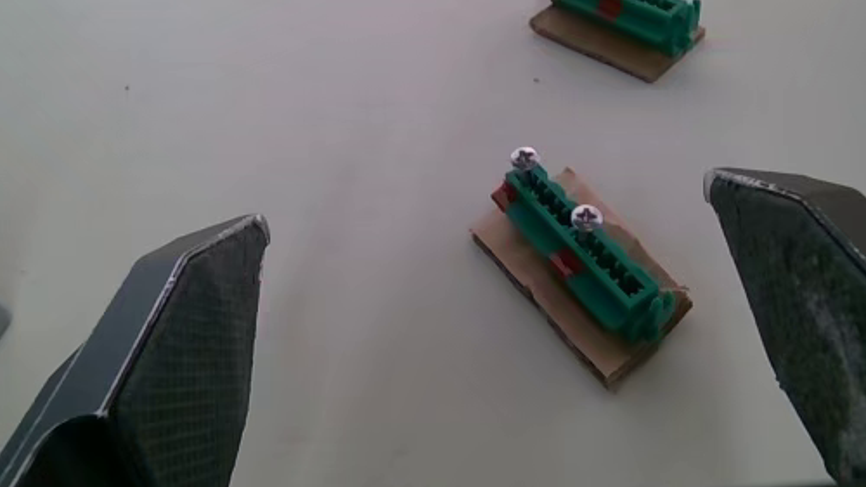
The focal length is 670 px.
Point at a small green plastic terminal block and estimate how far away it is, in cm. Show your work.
Location: (615, 290)
Endpoints: (505, 180), (662, 334)
Size in the image = sqrt((662 - 505)^2 + (334 - 180)^2) = 220 px
Physical size ≈ 4.6 cm
Depth = focal length * physical size / size in the image = 670 * 4.6 / 220 = 14.0 cm
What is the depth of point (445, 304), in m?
0.159
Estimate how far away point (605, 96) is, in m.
0.188
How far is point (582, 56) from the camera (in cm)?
20.0
